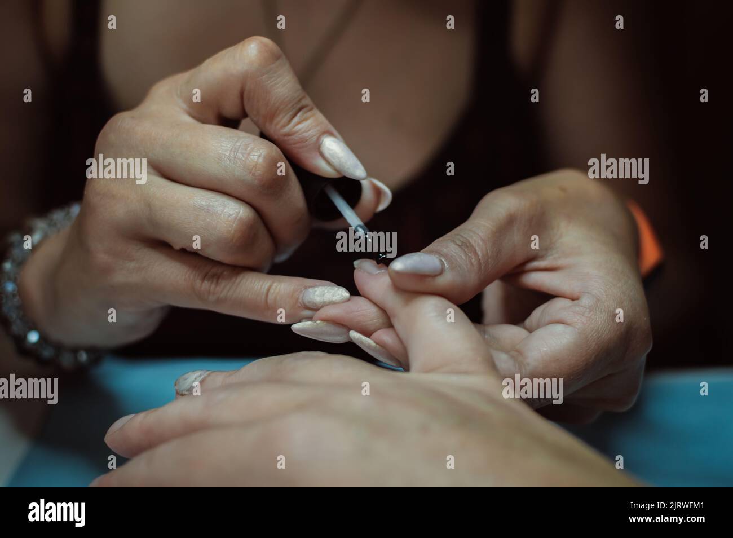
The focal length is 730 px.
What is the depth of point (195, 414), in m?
0.181
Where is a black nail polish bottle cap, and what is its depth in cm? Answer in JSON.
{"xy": [319, 194], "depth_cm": 24.7}
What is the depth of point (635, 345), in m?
0.235
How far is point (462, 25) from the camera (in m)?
0.318
